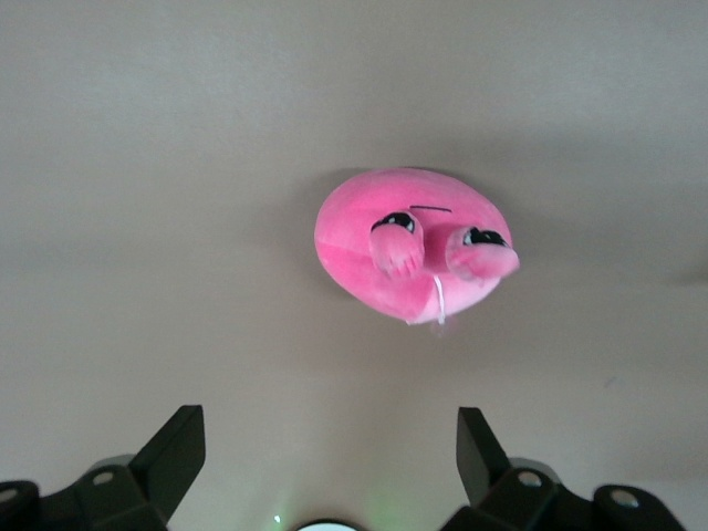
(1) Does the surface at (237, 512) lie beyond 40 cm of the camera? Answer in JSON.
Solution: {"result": true}
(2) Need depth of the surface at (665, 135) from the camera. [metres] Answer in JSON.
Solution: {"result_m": 0.467}
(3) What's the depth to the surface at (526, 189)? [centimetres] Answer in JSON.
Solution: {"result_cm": 48.6}
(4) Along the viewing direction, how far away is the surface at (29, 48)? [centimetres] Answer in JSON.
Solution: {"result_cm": 42.7}
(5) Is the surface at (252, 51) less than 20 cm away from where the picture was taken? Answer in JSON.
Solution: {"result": false}
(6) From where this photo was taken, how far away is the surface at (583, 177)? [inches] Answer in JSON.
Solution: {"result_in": 19.0}
